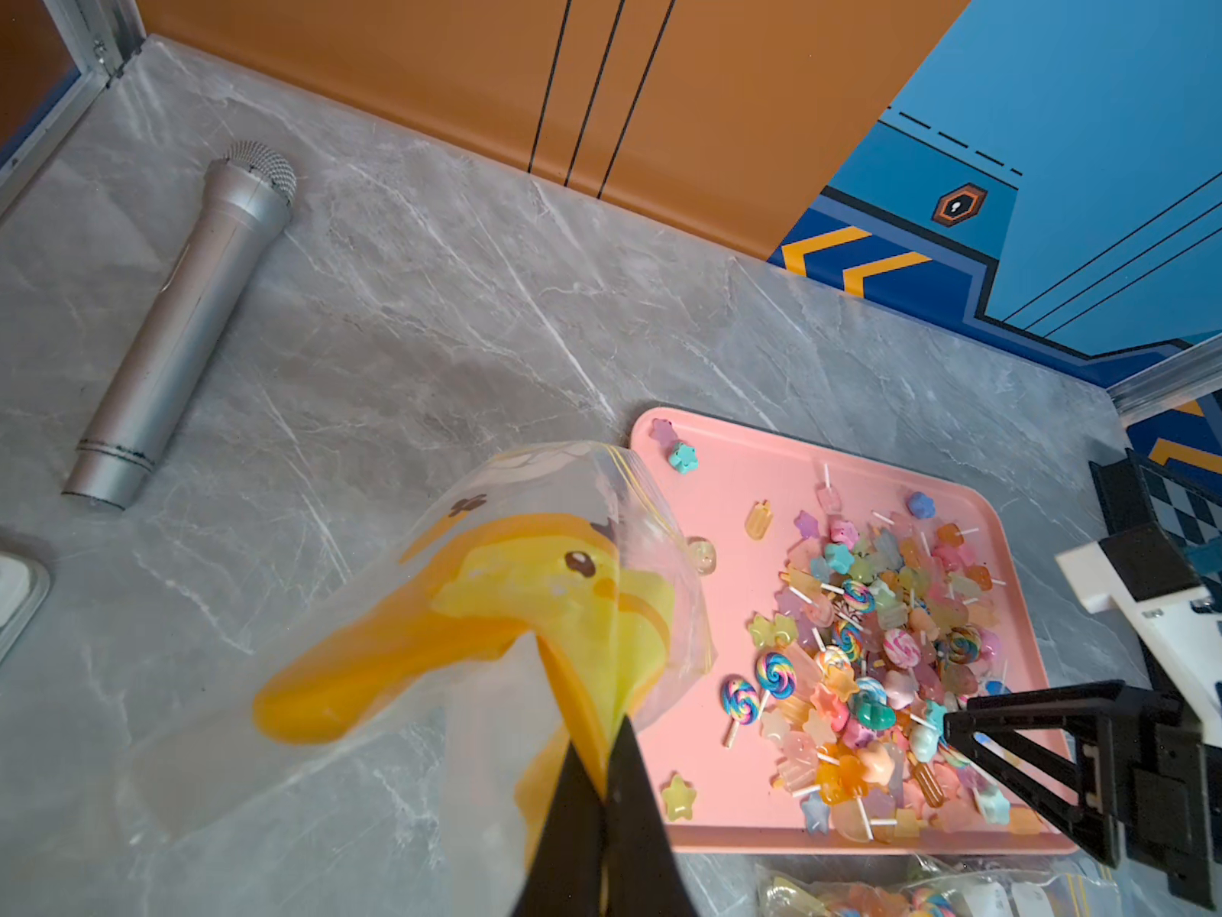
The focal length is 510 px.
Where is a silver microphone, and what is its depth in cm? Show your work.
Pixel: (242, 221)
Edges: (103, 502), (270, 147)
Size in the image = √((270 − 103)² + (502 − 147)²) = 392 px
Physical size ≈ 22.4 cm
Depth = focal length × physical size / size in the image = 510 × 22.4 / 392 = 29.1 cm
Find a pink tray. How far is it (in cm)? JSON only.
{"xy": [751, 466], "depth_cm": 42.4}
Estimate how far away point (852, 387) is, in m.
0.515
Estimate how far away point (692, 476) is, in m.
0.398
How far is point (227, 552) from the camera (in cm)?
27.7
